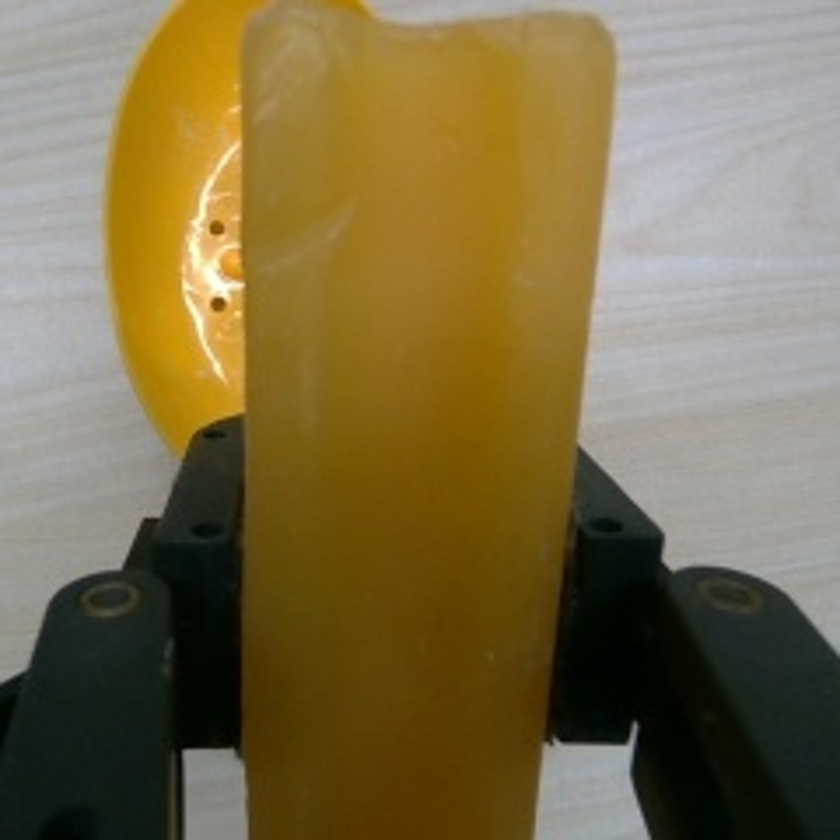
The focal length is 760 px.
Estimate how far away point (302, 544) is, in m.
0.07
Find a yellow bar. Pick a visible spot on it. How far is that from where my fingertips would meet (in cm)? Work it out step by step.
Where the fingertips would meet: pixel (376, 470), depth ≈ 11.4 cm
Yellow bar: pixel (428, 131), depth ≈ 6.1 cm
Ahead = object depth − fingertip depth = 6.1 − 11.4 = -5.3 cm
Right of the fingertips ≈ 0.0 cm
Down from the fingertips ≈ -3.1 cm
Total distance = √(ahead² + right² + down²) = √((-5.3)² + 0.0² + (-3.1)²) = 6.1 cm
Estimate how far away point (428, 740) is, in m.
0.07
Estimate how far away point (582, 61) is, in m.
0.06
